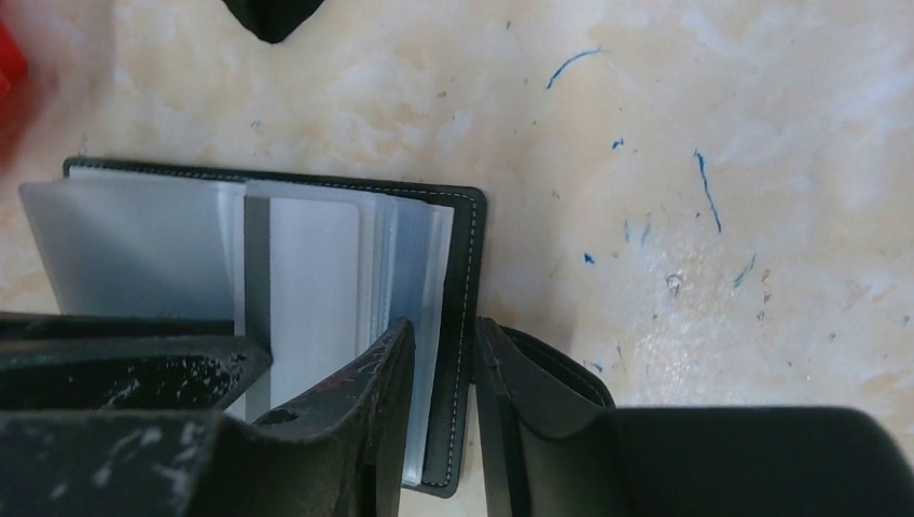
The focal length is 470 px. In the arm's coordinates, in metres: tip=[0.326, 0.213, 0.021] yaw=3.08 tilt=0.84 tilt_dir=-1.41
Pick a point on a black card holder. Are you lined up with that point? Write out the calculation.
Black card holder: pixel (465, 198)
Where the gripper would land if lowered vertically: (448, 323)
Error right in the image ~ 0.006 m
Error up in the image ~ 0.040 m
Image right, in the arm's axes = (cos(yaw), sin(yaw)) = (cos(3.08), sin(3.08)) = (-0.998, 0.062)
Image up, in the arm's axes = (-sin(yaw), cos(yaw)) = (-0.062, -0.998)
Move = error right * image right + error up * image up = 0.006 * (-0.998, 0.062) + 0.040 * (-0.062, -0.998) = (-0.008, -0.040) m
Target = tip + move = (0.326, 0.213) + (-0.008, -0.040) = (0.318, 0.173) m
Distance to move = sqrt((-0.008)**2 + (-0.040)**2) = 0.041 m
Lined up (within 0.02 m)? 0.041 >= 0.02, so no
